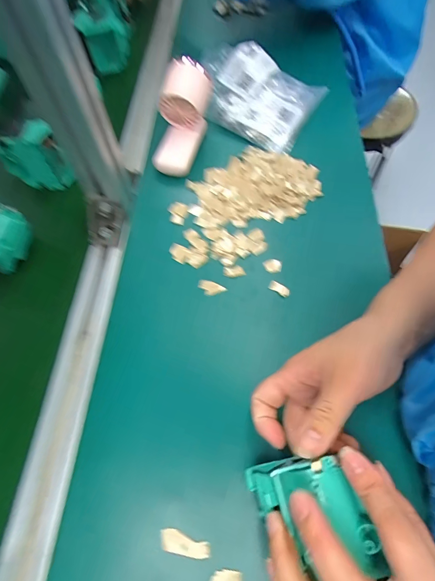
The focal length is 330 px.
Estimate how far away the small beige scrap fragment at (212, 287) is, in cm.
35.6
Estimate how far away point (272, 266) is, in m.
0.361
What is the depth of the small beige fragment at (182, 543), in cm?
25.2
